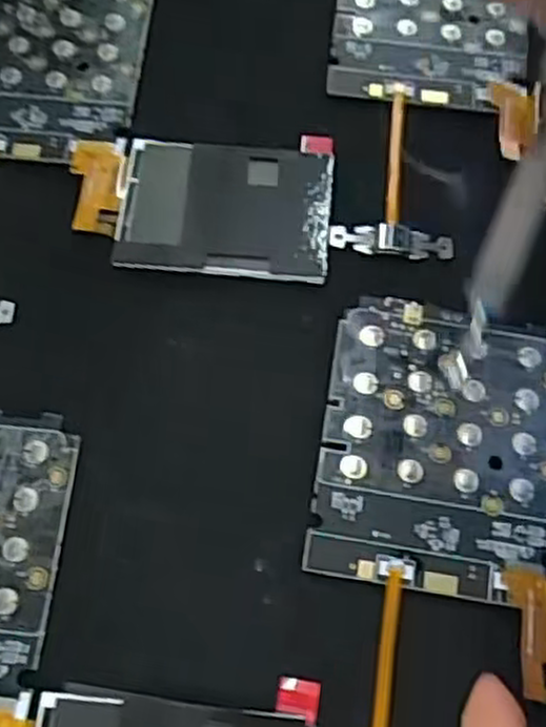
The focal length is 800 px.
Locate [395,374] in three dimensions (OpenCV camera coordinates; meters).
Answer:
(0.033, 0.003, 0.215)

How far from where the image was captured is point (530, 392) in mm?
214

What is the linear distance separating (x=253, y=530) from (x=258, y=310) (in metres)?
0.063

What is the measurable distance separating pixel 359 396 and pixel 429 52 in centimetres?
12.2

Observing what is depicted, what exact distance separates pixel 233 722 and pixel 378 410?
85 millimetres

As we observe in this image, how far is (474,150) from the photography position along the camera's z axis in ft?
0.849

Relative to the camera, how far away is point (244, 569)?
0.198m

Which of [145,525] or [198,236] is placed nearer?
[145,525]

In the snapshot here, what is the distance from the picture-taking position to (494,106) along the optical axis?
0.254 meters

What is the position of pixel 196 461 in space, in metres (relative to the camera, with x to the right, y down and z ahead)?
(-0.020, 0.026, 0.209)

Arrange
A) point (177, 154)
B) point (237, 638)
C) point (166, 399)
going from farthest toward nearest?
point (177, 154), point (166, 399), point (237, 638)

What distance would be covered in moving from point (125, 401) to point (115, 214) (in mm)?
59

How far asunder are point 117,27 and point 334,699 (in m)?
0.213

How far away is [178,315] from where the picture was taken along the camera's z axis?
8.92 inches

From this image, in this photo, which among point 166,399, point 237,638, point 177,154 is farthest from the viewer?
point 177,154

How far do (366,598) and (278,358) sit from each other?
0.225 feet

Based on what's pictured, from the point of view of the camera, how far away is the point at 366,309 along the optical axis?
221 millimetres

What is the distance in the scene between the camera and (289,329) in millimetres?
224

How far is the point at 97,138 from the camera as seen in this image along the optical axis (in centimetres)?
24.7

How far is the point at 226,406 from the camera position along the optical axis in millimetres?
216

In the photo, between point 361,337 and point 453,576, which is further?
point 361,337

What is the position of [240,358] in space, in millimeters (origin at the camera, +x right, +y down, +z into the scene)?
(-9, -1, 222)

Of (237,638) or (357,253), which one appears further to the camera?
(357,253)
